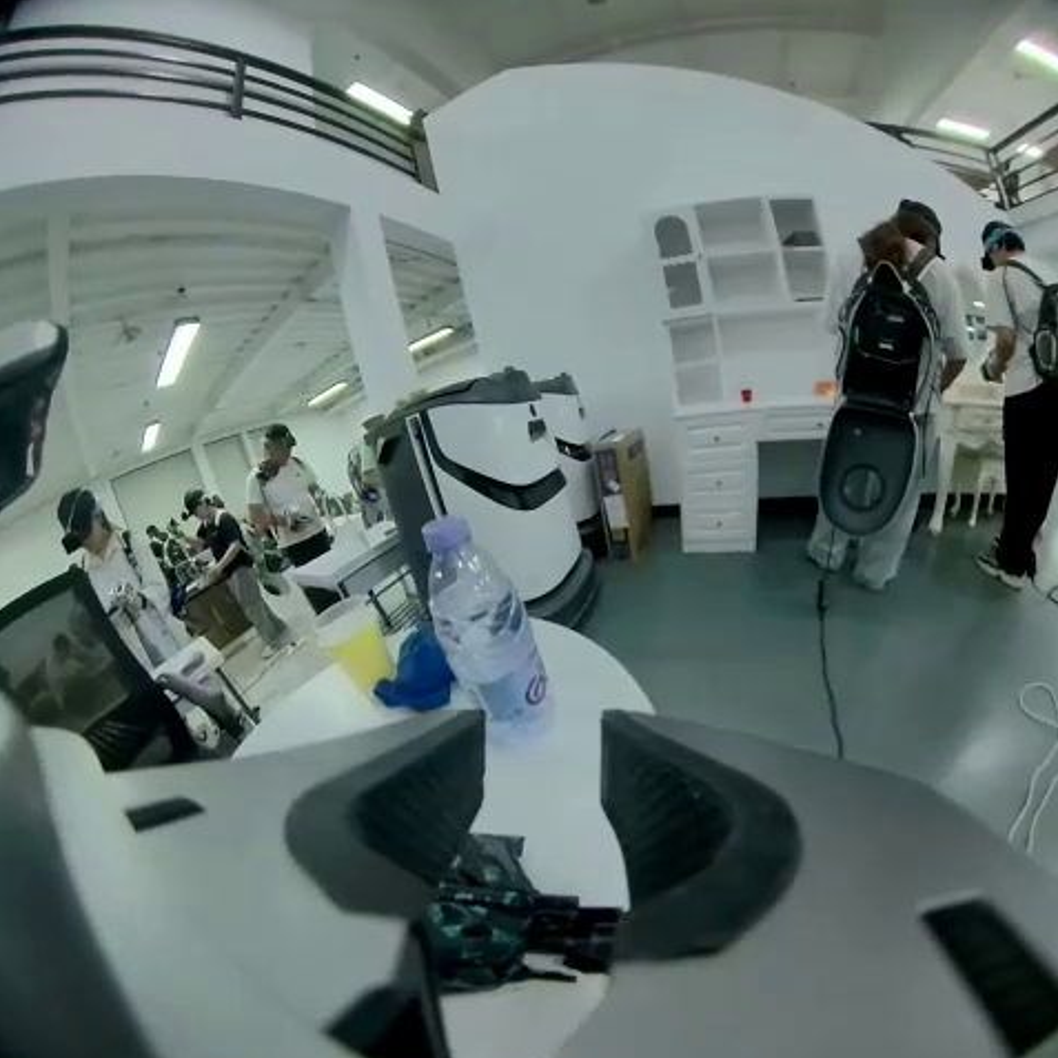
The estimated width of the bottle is 0.06 m.
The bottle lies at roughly 0.21 m from the camera.
